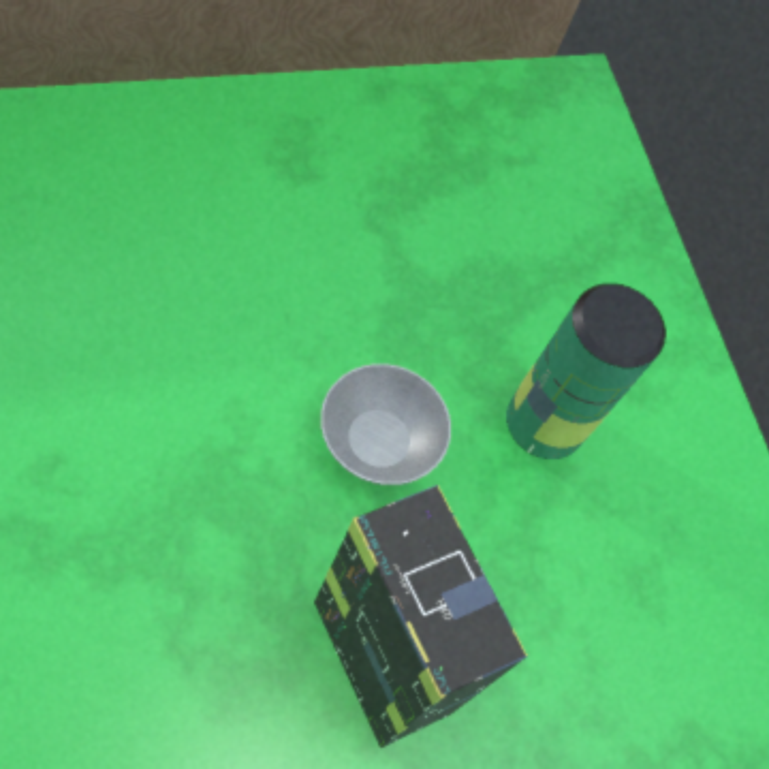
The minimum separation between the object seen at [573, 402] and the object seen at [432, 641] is 12.4 centimetres.
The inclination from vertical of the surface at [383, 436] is 90 degrees.
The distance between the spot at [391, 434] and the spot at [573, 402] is 12.0 centimetres.
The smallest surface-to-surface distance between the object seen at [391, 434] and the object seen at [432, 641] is 4.6 centimetres.
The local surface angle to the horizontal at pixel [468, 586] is 0 degrees.
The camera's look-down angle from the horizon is 61 degrees.
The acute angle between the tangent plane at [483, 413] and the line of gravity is 90 degrees.
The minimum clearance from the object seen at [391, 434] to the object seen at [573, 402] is 4.4 centimetres.
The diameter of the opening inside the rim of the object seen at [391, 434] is 7.7 centimetres.
